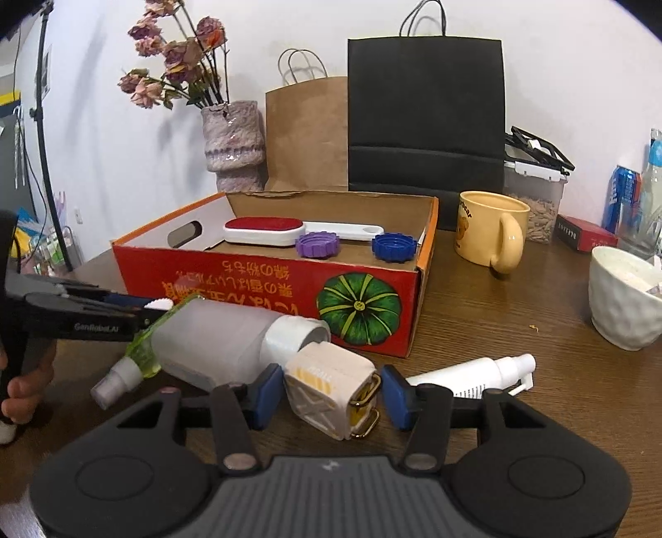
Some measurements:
Prompt: depth from camera for the spot at pixel (358,133)
Report lengths in cm.
Response: roughly 44.6 cm

Prompt: i need the depth for the spot at pixel (407,226)
Report lengths in cm.
Response: roughly 38.1 cm

Prompt: distance from camera to the spot at pixel (118,230) (cm)?
Response: roughly 105.7 cm

Prompt: Find the depth of the spot at pixel (146,526). Report lengths in cm.
Response: roughly 3.3 cm

Prompt: Tell me whether the spot at pixel (214,84) is closer to the camera than the spot at pixel (550,483). Return a boolean.
Response: false

